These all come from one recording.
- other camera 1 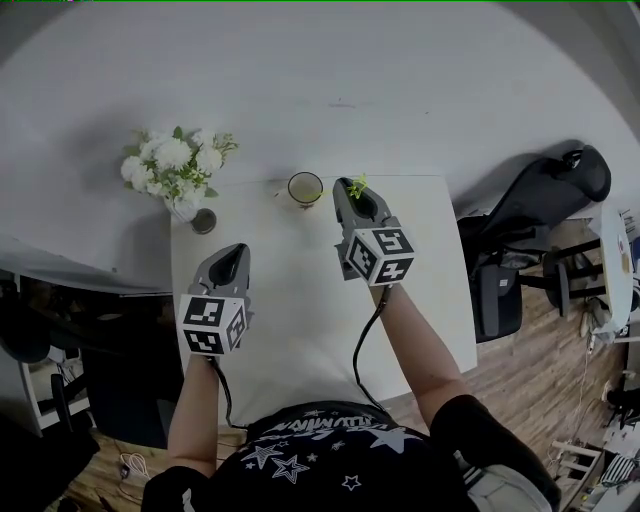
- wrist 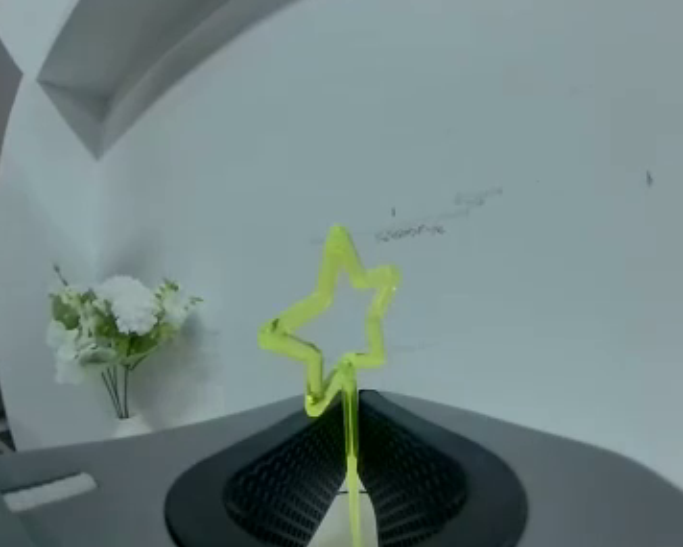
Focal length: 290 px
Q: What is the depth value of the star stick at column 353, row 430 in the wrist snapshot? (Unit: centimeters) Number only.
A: 10.0
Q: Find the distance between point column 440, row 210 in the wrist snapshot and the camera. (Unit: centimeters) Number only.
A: 19.6
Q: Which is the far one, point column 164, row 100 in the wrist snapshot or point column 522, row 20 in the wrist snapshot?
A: point column 164, row 100 in the wrist snapshot
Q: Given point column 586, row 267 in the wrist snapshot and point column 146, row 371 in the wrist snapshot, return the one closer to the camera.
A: point column 586, row 267 in the wrist snapshot
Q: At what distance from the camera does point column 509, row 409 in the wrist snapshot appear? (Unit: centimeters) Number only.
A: 17.7
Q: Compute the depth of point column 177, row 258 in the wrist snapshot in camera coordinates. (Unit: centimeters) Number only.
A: 33.0
